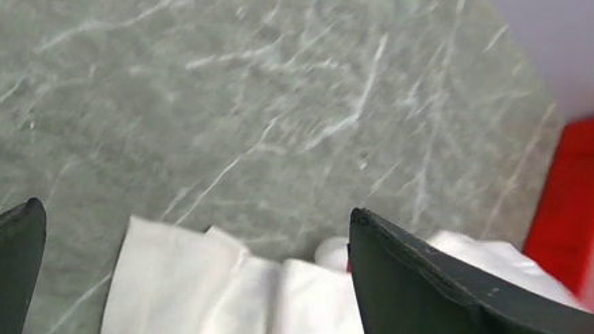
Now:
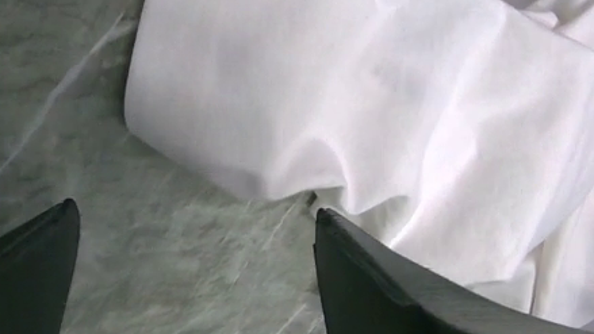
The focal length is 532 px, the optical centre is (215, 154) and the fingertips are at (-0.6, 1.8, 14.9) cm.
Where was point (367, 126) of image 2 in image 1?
out of view
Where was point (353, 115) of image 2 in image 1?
out of view
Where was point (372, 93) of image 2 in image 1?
[231, 323]
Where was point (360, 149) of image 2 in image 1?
out of view
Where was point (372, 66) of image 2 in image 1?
[230, 309]
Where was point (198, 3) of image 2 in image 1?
[137, 285]
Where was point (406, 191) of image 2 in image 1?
out of view
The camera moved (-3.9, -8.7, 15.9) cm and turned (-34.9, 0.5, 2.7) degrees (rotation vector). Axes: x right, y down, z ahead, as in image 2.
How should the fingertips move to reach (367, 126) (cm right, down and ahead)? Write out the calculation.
Match in image 1: out of view, so can't triangulate
Depth ≈ 19.6 cm
Right of the camera = (x − centre x) × depth / focal length = (367 − 215) × 19.6 / 532 = 5.6 cm
Down from the camera = (y − centre y) × depth / focal length = (126 − 154) × 19.6 / 532 = -1.0 cm
Offset = (right, down, depth) − fingertips = (5.6, -1.0, 19.6) − (-0.6, 1.8, 14.9) = (6.2, -2.8, 4.7) cm
Would closing now pinch that exact spot? no
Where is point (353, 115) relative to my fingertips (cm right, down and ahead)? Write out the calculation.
Match in image 1: out of view, so can't triangulate
Depth ≈ 19.3 cm
Right of the camera = (x − centre x) × depth / focal length = (353 − 215) × 19.3 / 532 = 5.0 cm
Down from the camera = (y − centre y) × depth / focal length = (115 − 154) × 19.3 / 532 = -1.4 cm
Offset = (right, down, depth) − fingertips = (5.0, -1.4, 19.3) − (-0.6, 1.8, 14.9) = (5.6, -3.2, 4.4) cm
Would closing now pinch that exact spot? no
